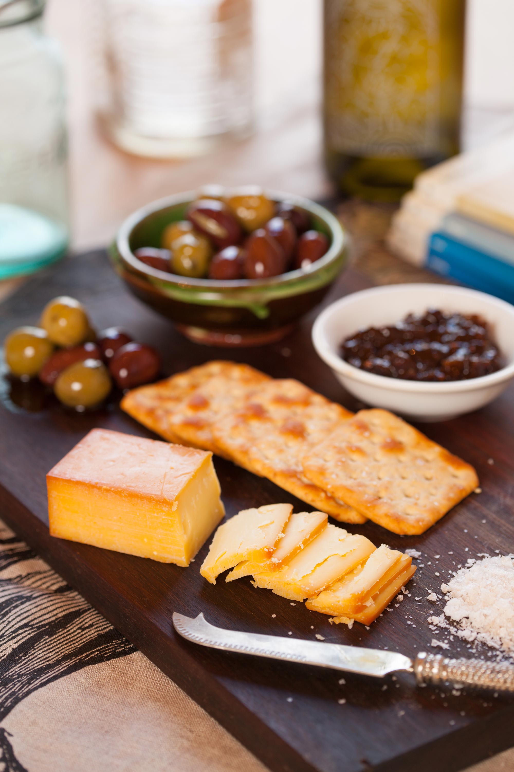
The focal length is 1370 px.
Physically, the block of smoked cheese at (136, 496) is about 3 inches in length.
When sizing up the bowl of olives at (230, 262) and the brown olive at (67, 360), the larger one is the bowl of olives.
Measured point to point, the rectangular cracker at (389, 472) and the green ceramic bowl at (226, 297) are 5 inches apart.
End to end, the rectangular cracker at (389, 472) spans about 3 inches.
The real-world width of the green ceramic bowl at (226, 297) is close to 4 inches.
